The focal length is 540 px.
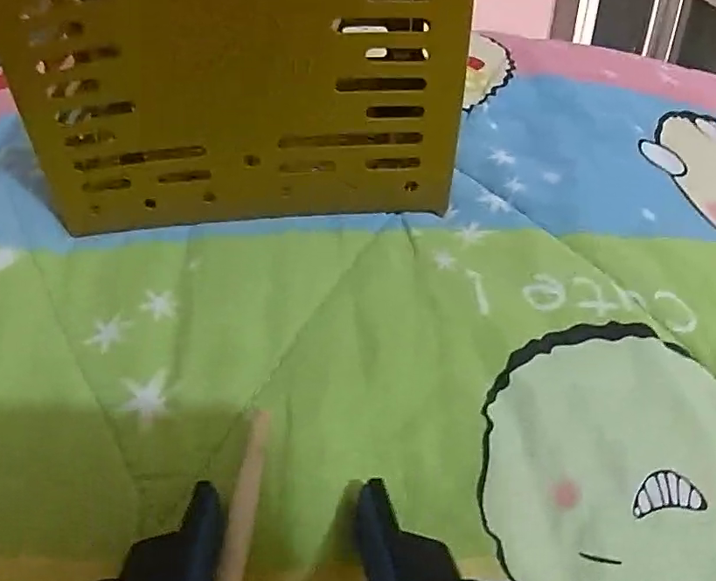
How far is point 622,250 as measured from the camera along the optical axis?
19.1cm

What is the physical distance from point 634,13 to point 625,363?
1475mm

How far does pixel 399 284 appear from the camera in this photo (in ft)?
0.572

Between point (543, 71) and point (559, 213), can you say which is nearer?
point (559, 213)

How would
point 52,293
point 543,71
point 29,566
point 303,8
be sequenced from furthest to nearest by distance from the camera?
point 543,71, point 52,293, point 303,8, point 29,566

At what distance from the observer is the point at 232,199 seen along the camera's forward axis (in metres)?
0.192

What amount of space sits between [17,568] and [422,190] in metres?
0.181

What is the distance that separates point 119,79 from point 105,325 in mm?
80

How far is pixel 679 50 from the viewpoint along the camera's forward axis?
1211 mm

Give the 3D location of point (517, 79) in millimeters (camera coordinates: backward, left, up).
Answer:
(-273, -90, 117)

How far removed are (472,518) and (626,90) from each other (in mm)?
269

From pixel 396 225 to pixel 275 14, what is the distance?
0.087 m

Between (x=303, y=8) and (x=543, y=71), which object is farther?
(x=543, y=71)

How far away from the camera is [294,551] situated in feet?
0.376

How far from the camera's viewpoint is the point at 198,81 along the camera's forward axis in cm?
15.7

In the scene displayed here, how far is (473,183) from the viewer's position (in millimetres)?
216

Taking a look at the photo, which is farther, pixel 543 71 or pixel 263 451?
pixel 543 71

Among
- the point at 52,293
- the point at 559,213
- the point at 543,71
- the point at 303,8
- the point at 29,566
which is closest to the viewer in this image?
the point at 29,566

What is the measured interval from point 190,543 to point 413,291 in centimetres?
10.8

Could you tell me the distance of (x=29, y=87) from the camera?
146mm

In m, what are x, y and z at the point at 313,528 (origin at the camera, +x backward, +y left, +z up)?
(-0.119, 0.010, -0.056)

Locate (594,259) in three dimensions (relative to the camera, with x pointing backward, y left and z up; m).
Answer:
(-0.186, -0.088, 0.013)

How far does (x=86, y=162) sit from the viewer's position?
174 millimetres
